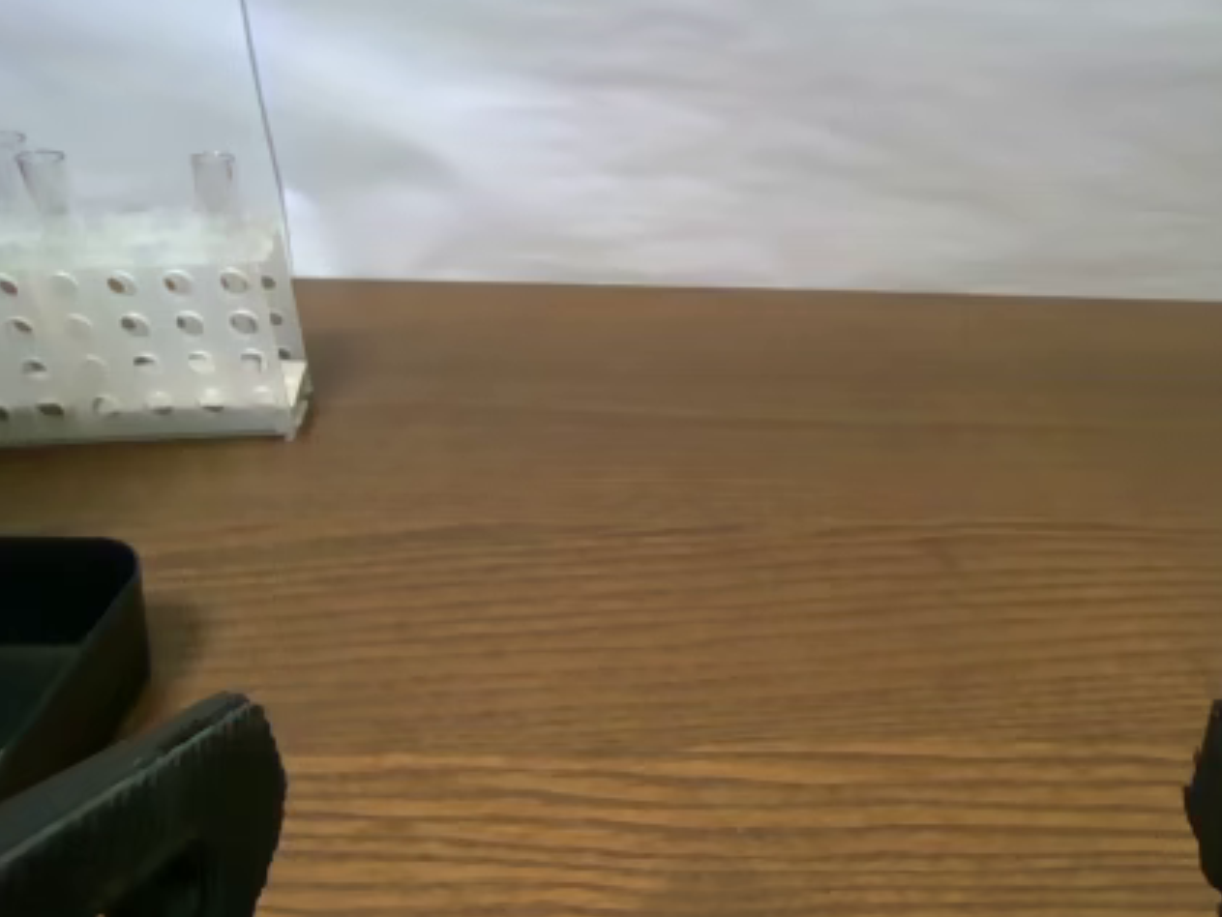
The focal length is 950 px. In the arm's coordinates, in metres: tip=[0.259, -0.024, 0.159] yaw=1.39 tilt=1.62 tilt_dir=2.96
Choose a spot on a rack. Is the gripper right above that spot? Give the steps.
Rack: pixel (68, 355)
Going straight down, the gripper lands: below the image
Offset right in the image: about -0.306 m
Offset up in the image: about 0.288 m
Image right, in the arm's axes = (cos(yaw), sin(yaw)) = (cos(1.39), sin(1.39)) = (0.180, 0.984)
Image up, in the arm's axes = (-sin(yaw), cos(yaw)) = (-0.984, 0.180)
Move = offset right * image right + offset up * image up = -0.306 * (0.180, 0.984) + 0.288 * (-0.984, 0.180) = (-0.338, -0.249) m
Target = tip + move = (0.259, -0.024) + (-0.338, -0.249) = (-0.079, -0.273) m
Distance to move = sqrt((-0.338)^2 + (-0.249)^2) = 0.420 m
Lined up (within 0.02 m)? 0.420 >= 0.02, so no
